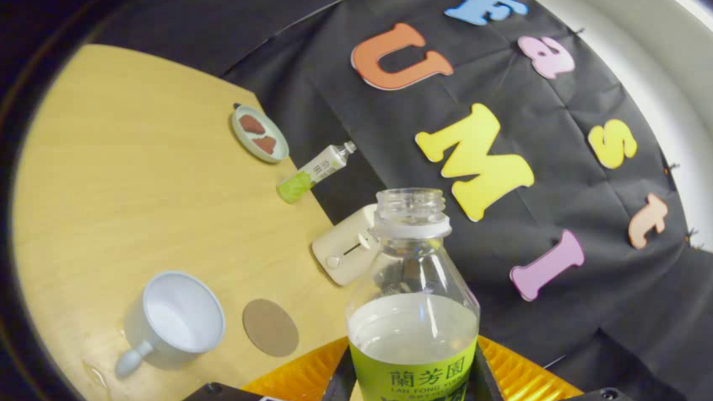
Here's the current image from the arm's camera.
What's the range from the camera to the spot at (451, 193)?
~79.2 centimeters
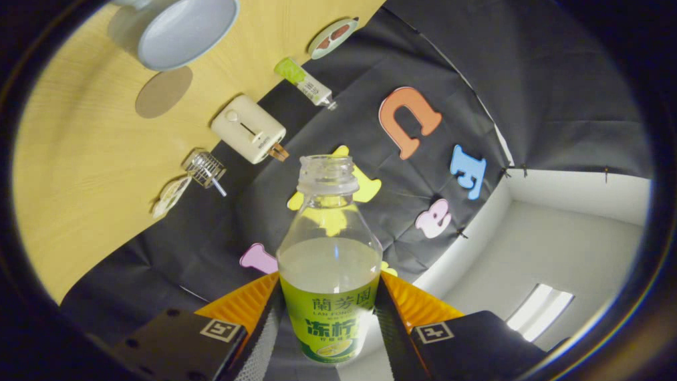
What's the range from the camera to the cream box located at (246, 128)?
~47.6 centimeters
